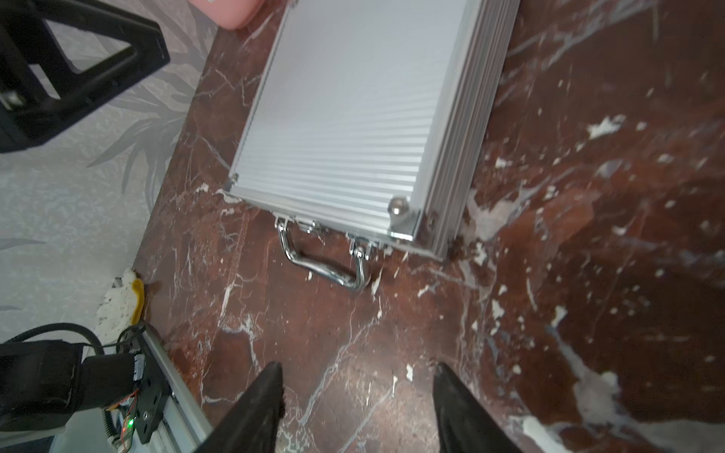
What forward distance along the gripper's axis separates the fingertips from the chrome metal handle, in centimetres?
10 cm.

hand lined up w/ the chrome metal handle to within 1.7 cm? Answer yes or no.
No.

